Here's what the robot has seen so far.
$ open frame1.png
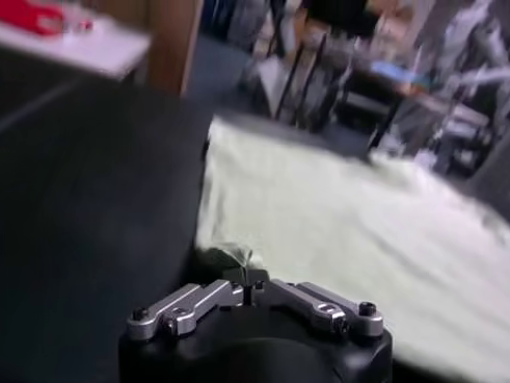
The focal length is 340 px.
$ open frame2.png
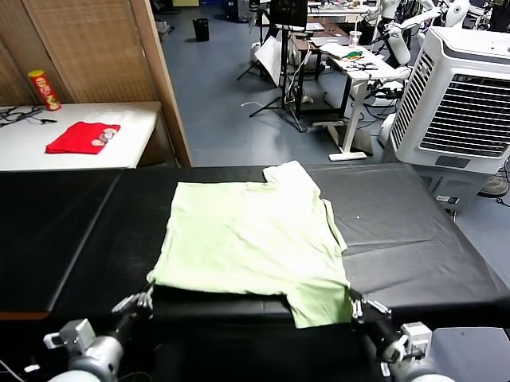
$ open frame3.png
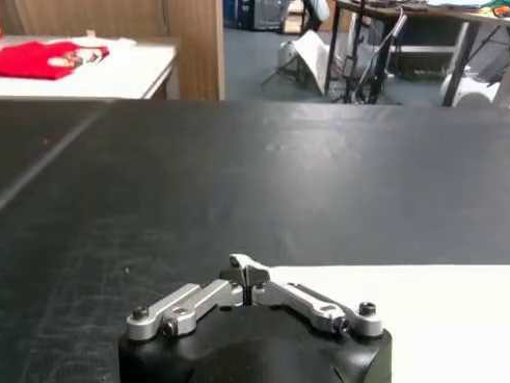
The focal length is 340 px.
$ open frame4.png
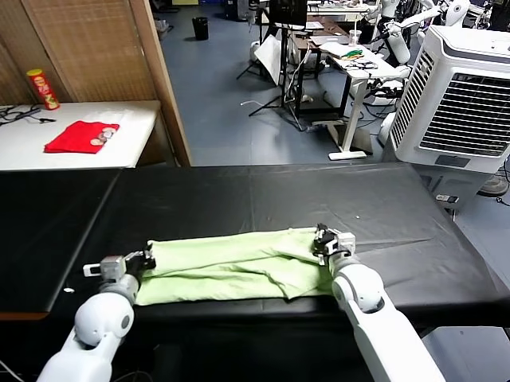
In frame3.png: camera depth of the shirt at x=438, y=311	0.25 m
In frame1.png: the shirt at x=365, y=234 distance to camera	0.46 m
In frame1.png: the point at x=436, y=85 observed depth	2.61 m
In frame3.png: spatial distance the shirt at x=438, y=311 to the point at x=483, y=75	2.98 m
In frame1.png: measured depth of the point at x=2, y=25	0.69 m
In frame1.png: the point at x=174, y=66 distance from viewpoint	1.12 m
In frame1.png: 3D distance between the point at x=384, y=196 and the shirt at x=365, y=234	0.15 m
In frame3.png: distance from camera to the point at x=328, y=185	0.35 m
